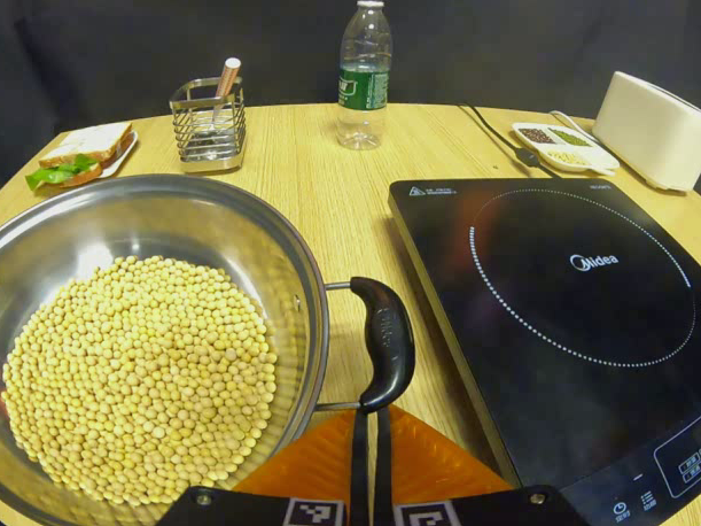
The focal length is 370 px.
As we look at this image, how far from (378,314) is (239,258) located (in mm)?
127

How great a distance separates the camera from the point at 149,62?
500 millimetres

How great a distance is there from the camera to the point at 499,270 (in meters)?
0.22

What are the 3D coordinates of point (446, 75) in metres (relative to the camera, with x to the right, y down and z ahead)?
(0.188, -0.419, 0.610)

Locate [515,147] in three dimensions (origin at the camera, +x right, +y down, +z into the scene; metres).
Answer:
(0.221, -0.173, 0.427)

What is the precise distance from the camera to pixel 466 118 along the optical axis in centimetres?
53.8

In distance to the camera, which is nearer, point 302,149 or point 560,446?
point 560,446

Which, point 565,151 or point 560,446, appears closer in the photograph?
point 560,446

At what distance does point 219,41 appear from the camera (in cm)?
50.2

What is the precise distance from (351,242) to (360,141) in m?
0.19

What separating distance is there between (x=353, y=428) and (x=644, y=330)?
19.8 cm

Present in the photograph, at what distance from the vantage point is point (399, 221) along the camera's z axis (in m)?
0.26

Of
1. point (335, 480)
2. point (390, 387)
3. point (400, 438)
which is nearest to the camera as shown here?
point (335, 480)

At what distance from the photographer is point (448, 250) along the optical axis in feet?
0.76

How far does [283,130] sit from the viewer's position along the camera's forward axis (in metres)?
0.47

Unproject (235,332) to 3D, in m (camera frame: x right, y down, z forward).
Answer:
(-0.072, 0.050, 0.216)

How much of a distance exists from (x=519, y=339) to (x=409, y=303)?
9.7 centimetres

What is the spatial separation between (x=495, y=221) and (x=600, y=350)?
13.6cm

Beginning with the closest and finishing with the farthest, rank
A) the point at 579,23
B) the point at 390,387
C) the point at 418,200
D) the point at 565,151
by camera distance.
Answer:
the point at 390,387
the point at 418,200
the point at 565,151
the point at 579,23

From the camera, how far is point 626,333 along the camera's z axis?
176mm

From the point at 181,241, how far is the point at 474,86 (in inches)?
26.19

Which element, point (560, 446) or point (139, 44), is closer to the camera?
point (560, 446)

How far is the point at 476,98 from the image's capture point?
0.66m
